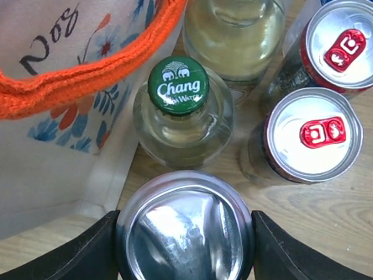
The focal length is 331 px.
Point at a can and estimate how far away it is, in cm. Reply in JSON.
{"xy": [184, 255], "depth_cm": 12.1}
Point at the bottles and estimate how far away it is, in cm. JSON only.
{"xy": [180, 112], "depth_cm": 14.5}
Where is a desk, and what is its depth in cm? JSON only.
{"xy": [350, 250], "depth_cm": 30.6}
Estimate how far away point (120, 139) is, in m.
0.29
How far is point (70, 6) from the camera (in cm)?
12.9
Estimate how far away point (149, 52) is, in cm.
16.6
